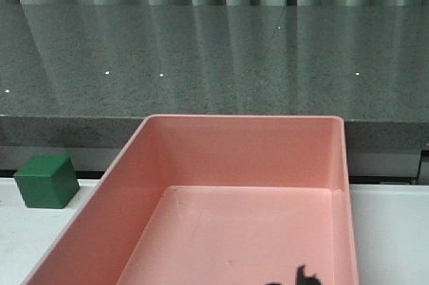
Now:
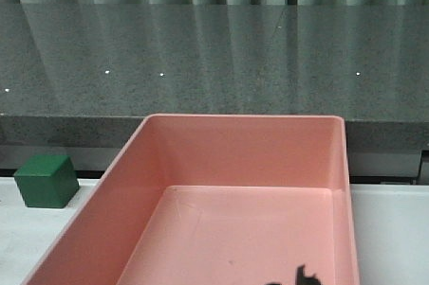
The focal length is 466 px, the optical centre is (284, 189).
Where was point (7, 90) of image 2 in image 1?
[7, 91]
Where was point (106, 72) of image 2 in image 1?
[106, 73]
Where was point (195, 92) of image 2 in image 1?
[194, 92]
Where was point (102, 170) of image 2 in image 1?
[101, 171]
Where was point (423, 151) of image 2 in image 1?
[423, 151]
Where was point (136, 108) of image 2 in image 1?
[136, 108]
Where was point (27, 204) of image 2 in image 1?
[27, 205]
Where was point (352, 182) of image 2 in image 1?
[352, 182]
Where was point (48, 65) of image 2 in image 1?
[48, 66]
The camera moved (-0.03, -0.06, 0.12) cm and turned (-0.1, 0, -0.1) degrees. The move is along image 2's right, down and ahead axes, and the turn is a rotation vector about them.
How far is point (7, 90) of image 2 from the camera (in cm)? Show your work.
In image 1: (7, 91)
Lens distortion: small
With the camera's turn undone = (7, 91) rotated by (0.1, 0, 0.1) degrees = (7, 90)
Shift in x = 7 - 7 = 0 px, too small to triangulate
Estimated depth ≈ 67.1 cm
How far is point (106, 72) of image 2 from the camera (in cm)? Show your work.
In image 1: (106, 73)
Lens distortion: small
With the camera's turn undone = (106, 73) rotated by (0.1, 0, 0.1) degrees = (106, 72)
Shift in x = 106 - 106 = 0 px, too small to triangulate
Estimated depth ≈ 72.8 cm
